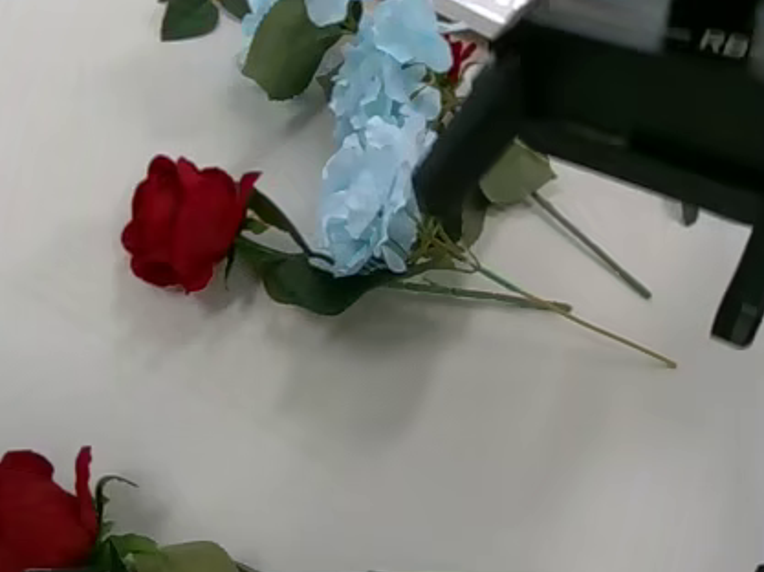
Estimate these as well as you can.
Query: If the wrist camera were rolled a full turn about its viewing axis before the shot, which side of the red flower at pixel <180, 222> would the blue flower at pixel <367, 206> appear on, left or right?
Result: right
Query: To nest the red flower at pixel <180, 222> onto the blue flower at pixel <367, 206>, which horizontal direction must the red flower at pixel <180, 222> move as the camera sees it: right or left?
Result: right
